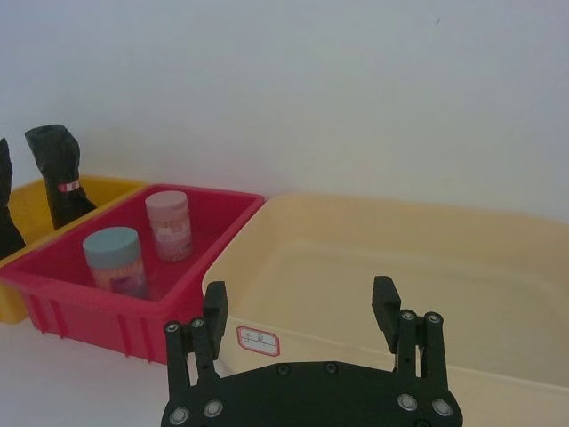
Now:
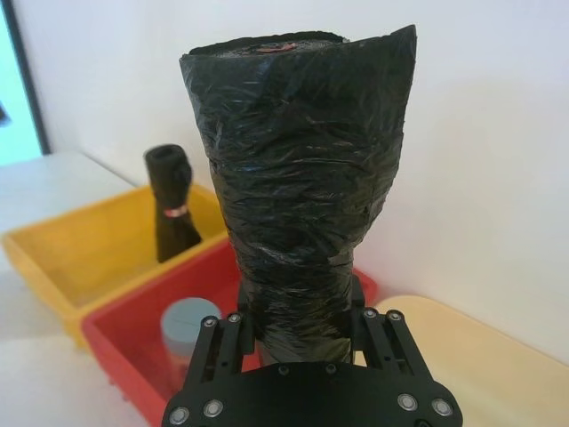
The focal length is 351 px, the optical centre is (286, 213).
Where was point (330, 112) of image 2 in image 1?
moved
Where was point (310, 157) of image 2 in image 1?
moved
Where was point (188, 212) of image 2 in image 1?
[81, 187]
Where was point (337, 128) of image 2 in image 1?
moved
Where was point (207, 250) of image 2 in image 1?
[110, 208]
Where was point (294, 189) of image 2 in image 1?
moved
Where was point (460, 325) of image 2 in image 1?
[328, 202]
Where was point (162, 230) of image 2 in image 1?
[57, 206]
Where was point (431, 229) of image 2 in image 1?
[288, 137]
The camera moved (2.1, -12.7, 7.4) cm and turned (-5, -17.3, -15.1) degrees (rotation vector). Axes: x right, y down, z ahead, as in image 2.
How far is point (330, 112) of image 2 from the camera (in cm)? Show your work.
In image 1: it moved, so can't triangulate
Depth ≈ 8.4 cm
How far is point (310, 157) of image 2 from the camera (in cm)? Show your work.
In image 1: it moved, so can't triangulate
Depth ≈ 9.1 cm
